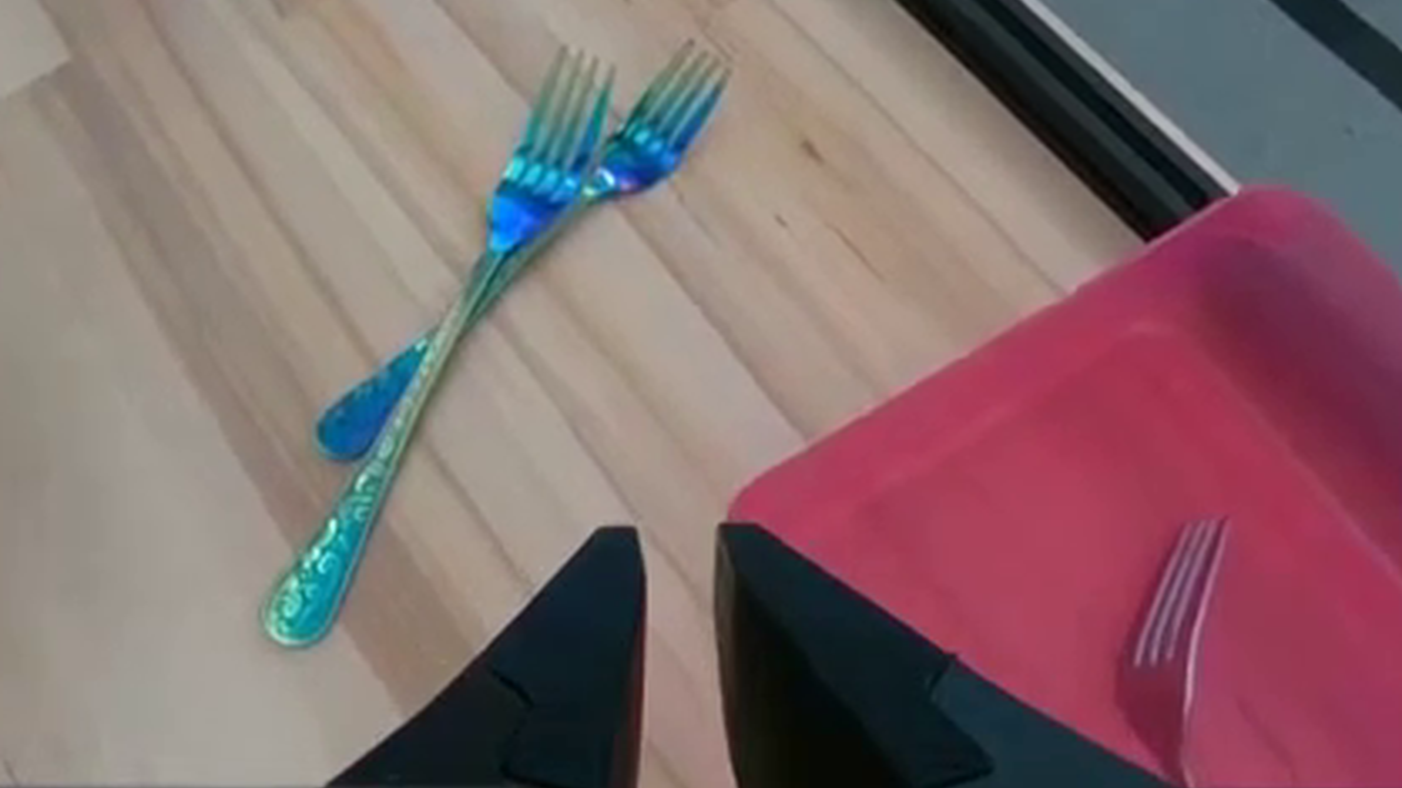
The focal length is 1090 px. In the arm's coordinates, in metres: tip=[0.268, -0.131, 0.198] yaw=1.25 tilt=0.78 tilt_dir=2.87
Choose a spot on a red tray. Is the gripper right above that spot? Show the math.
Red tray: pixel (1246, 387)
Going straight down, the gripper lands at: (660, 755)
Offset right in the image ≈ 0.179 m
Offset up in the image ≈ 0.104 m
Image right, in the arm's axes = (cos(yaw), sin(yaw)) = (cos(1.25), sin(1.25)) = (0.315, 0.949)
Image up, in the arm's axes = (-sin(yaw), cos(yaw)) = (-0.949, 0.315)
Move = offset right × image right + offset up × image up = 0.179 × (0.315, 0.949) + 0.104 × (-0.949, 0.315) = (-0.042, 0.203) m
New position = tip + move = (0.268, -0.131) + (-0.042, 0.203) = (0.226, 0.072) m
Length of the move = √((-0.042)² + 0.203²) = 0.207 m
Lined up (within 0.02 m)? 0.207 ≥ 0.02, so no
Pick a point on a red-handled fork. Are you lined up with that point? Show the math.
Red-handled fork: pixel (1155, 675)
Going straight down, the gripper lands at: (660, 755)
Offset right in the image ≈ 0.138 m
Offset up in the image ≈ 0.019 m
Image right, in the arm's axes = (cos(yaw), sin(yaw)) = (cos(1.25), sin(1.25)) = (0.315, 0.949)
Image up, in the arm's axes = (-sin(yaw), cos(yaw)) = (-0.949, 0.315)
Move = offset right × image right + offset up × image up = 0.138 × (0.315, 0.949) + 0.019 × (-0.949, 0.315) = (0.025, 0.137) m
New position = tip + move = (0.268, -0.131) + (0.025, 0.137) = (0.293, 0.006) m
Length of the move = √(0.025² + 0.137²) = 0.139 m
Lined up (within 0.02 m)? 0.139 ≥ 0.02, so no
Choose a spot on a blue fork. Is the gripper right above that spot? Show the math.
Blue fork: pixel (561, 142)
Going straight down, the gripper lands at: (660, 755)
Offset right in the image ≈ -0.027 m
Offset up in the image ≈ 0.196 m
Image right, in the arm's axes = (cos(yaw), sin(yaw)) = (cos(1.25), sin(1.25)) = (0.315, 0.949)
Image up, in the arm's axes = (-sin(yaw), cos(yaw)) = (-0.949, 0.315)
Move = offset right × image right + offset up × image up = -0.027 × (0.315, 0.949) + 0.196 × (-0.949, 0.315) = (-0.195, 0.036) m
New position = tip + move = (0.268, -0.131) + (-0.195, 0.036) = (0.073, -0.095) m
Length of the move = √((-0.195)² + 0.036²) = 0.198 m
Lined up (within 0.02 m)? 0.198 ≥ 0.02, so no
